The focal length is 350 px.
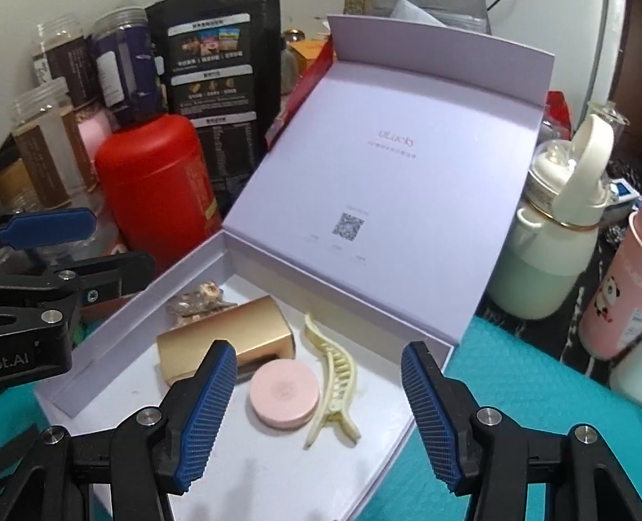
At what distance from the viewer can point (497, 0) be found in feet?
1.875

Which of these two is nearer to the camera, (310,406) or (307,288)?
(310,406)

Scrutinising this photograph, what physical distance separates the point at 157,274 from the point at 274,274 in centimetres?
12.1

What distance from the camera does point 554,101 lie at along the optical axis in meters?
0.493

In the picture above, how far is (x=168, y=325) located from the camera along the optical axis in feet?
0.948

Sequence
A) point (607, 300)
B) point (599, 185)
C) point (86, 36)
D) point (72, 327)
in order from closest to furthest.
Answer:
point (72, 327), point (599, 185), point (607, 300), point (86, 36)

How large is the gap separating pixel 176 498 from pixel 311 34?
0.733m

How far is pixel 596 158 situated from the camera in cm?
17.4

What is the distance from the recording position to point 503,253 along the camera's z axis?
0.269 m

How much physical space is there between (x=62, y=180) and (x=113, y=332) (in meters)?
0.131

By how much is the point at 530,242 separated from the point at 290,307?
211mm

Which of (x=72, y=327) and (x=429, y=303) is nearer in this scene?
(x=72, y=327)

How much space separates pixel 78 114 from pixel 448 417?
377 millimetres

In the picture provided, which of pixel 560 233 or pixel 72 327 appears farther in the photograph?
pixel 560 233

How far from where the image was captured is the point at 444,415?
0.079 meters

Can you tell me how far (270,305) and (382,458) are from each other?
0.142m

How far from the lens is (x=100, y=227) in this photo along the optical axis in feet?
0.836

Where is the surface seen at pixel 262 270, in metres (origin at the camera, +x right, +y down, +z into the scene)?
(-0.051, 0.009, 0.303)

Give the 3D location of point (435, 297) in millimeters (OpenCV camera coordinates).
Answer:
(77, 25, 227)

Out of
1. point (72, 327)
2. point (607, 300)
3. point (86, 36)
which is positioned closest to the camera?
point (72, 327)

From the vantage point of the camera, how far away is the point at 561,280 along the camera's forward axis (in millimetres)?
246

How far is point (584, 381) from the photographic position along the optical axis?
8.89 inches

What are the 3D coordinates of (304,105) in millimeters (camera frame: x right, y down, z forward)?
(-16, -153, 323)
